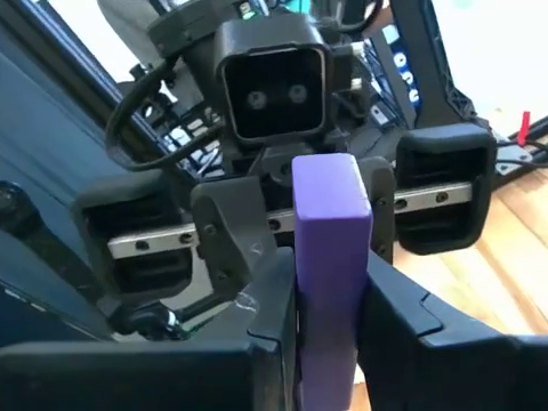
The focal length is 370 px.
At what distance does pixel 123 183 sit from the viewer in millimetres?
161

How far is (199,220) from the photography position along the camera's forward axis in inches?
5.90

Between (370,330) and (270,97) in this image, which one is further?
(270,97)

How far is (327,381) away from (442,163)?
0.397ft

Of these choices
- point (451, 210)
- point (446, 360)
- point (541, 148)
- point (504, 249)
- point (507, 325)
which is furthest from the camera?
point (541, 148)

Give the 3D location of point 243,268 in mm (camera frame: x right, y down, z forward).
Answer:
(-11, 23, 138)

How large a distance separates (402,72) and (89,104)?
15.06 inches

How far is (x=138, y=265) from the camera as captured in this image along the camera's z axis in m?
0.186

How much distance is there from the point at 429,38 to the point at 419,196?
0.356 m

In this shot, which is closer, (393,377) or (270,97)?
(393,377)

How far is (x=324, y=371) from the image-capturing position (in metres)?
0.097

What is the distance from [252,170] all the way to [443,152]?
84mm

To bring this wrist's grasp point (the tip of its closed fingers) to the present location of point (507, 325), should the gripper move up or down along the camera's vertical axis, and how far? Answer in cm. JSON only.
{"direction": "down", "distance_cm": 12.3}

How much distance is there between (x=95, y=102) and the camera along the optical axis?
415 millimetres

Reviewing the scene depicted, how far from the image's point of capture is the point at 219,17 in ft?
0.655

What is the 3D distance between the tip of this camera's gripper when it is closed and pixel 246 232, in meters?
0.046

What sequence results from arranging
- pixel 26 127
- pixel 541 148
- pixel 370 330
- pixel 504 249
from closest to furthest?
pixel 370 330 < pixel 504 249 < pixel 541 148 < pixel 26 127

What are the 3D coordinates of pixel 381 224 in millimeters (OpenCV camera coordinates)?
(47, 8, 159)

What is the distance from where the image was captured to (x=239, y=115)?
0.169 meters

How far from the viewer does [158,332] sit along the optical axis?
67.2cm

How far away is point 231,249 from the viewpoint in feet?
0.468

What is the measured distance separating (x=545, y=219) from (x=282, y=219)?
47.2 centimetres

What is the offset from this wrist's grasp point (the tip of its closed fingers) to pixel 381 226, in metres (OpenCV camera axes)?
(0.031, -0.009, 0.051)

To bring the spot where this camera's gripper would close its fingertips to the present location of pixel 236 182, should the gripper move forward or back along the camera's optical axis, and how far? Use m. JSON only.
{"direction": "forward", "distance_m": 0.045}

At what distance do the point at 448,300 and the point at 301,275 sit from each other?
470 millimetres

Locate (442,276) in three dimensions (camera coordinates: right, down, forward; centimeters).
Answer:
(23.5, 10.0, 50.5)

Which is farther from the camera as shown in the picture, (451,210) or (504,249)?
(504,249)
